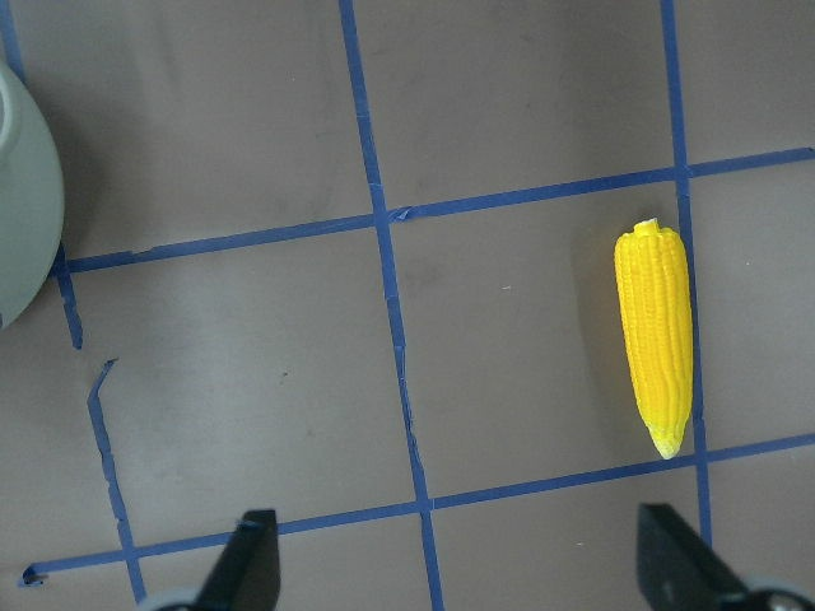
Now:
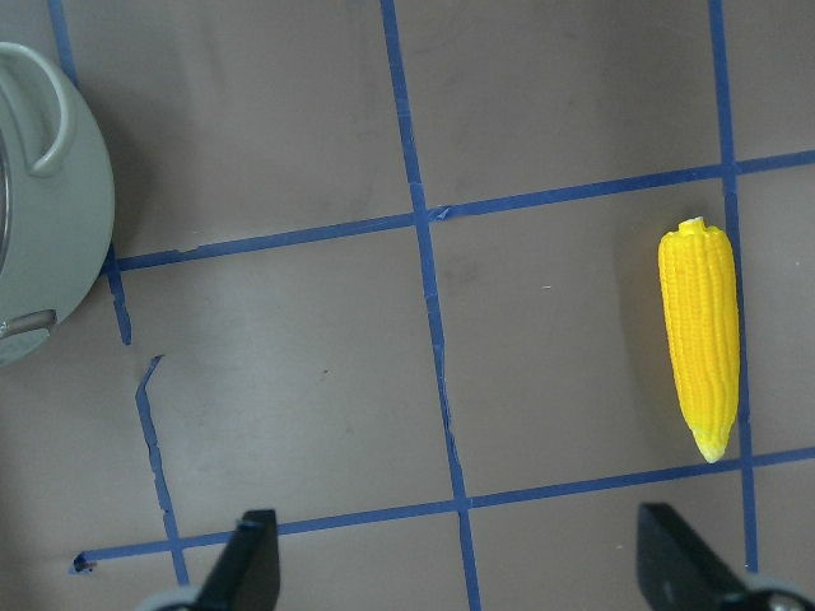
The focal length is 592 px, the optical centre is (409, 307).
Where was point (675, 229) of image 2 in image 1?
[630, 231]
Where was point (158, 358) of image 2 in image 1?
[111, 362]
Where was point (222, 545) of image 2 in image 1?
[179, 553]
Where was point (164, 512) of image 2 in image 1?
[119, 521]
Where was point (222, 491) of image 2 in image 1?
[179, 498]
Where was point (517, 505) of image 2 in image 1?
[479, 506]
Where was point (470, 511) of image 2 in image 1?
[432, 512]
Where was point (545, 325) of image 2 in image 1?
[505, 325]
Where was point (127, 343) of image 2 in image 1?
[78, 347]
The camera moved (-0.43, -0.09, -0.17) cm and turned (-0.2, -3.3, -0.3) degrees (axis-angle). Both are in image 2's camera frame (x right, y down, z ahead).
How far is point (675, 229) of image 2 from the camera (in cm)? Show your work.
In image 1: (630, 231)
Lens distortion: small
With the camera's turn undone = (630, 231) rotated by (0.2, 3.3, 0.3) degrees = (670, 228)
Parallax in x = 670 - 675 = -5 px, too small to triangulate
Estimated depth: about 45.6 cm
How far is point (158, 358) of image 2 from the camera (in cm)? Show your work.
In image 1: (111, 362)
Lens distortion: small
With the camera's turn undone = (111, 362) rotated by (0.2, 3.3, 0.3) degrees = (152, 357)
Parallax in x = 152 - 158 = -6 px, too small to triangulate
Estimated depth: about 47.4 cm
